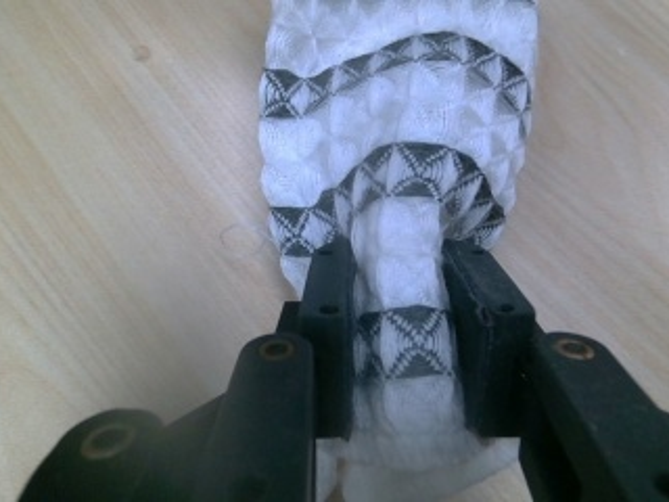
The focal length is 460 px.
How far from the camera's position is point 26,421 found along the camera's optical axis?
0.116m

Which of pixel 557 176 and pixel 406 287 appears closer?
pixel 406 287

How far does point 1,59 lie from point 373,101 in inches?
5.10

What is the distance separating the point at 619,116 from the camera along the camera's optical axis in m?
0.143

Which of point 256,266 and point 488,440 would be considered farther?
point 256,266

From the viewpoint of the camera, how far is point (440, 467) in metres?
0.077

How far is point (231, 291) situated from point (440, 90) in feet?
0.246

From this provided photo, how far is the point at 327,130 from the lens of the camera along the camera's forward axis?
97 mm

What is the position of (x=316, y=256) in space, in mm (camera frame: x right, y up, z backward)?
(-3, -1, -87)

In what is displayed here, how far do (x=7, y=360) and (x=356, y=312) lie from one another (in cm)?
9.8

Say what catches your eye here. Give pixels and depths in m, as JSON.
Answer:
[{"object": "cloth", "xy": [396, 126], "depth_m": 0.088}]

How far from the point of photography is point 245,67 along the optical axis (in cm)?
14.7

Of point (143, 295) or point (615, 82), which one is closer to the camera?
point (143, 295)

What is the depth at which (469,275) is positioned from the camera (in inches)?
3.05

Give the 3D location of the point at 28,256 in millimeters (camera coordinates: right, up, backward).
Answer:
(-84, -1, -129)

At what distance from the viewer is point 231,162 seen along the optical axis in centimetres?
13.7

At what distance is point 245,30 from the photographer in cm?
15.2
